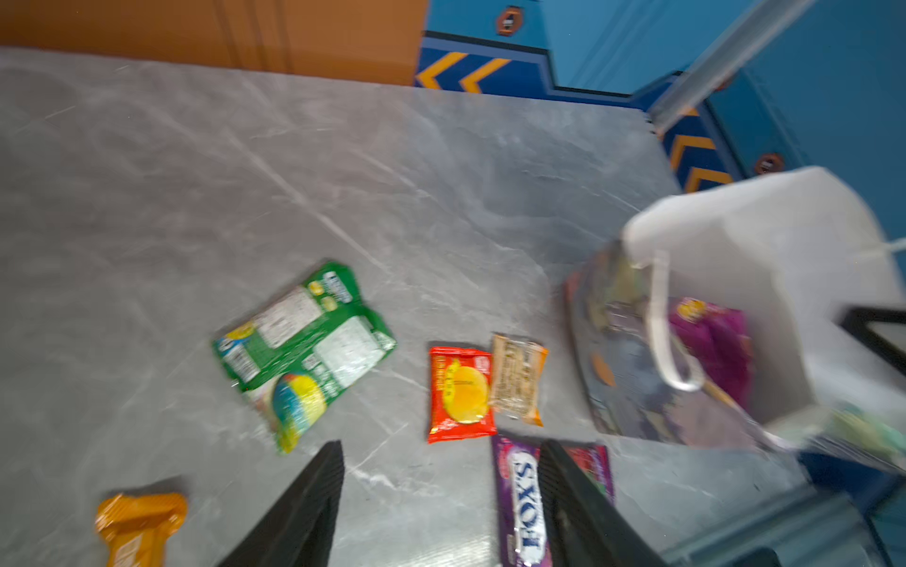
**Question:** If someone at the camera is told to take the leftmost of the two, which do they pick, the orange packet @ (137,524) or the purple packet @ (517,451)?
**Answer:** The orange packet

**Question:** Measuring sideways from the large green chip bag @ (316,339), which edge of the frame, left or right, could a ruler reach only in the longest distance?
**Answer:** Right

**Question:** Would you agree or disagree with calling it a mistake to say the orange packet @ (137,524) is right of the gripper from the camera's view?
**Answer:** Agree

